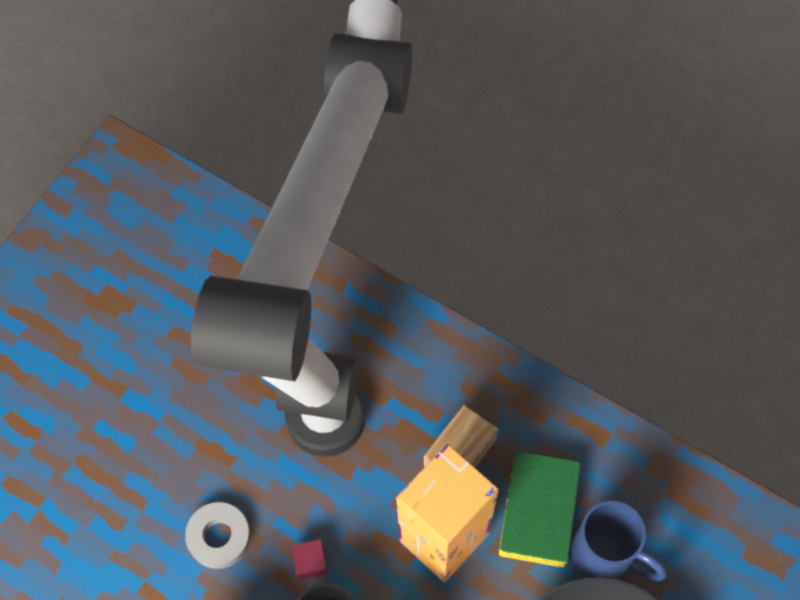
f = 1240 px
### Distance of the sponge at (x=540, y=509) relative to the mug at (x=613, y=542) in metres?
0.09 meters

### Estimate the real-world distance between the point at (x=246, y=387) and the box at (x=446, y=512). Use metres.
0.36 meters

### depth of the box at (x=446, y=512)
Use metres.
1.17 meters

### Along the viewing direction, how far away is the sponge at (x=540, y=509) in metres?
1.35 meters

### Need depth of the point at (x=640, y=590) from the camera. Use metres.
1.29 meters

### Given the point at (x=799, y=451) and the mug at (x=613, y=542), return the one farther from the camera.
The point at (x=799, y=451)

